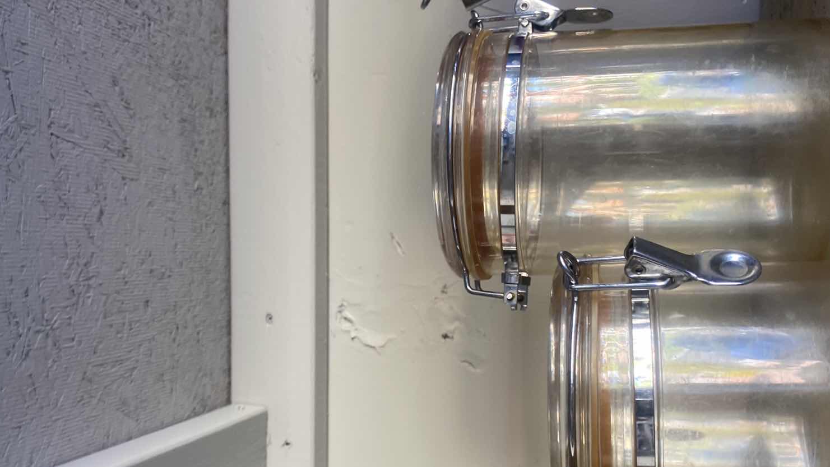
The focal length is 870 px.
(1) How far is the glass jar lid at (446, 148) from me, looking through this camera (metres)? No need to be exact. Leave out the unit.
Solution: 0.36
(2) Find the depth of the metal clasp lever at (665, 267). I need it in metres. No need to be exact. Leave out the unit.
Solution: 0.31
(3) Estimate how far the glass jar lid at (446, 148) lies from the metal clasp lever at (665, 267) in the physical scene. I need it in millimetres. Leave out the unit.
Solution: 103
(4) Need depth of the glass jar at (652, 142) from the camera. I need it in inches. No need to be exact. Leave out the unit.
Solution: 13
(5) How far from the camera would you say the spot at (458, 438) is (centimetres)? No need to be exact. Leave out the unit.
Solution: 48
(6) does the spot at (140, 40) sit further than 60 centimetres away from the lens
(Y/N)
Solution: N
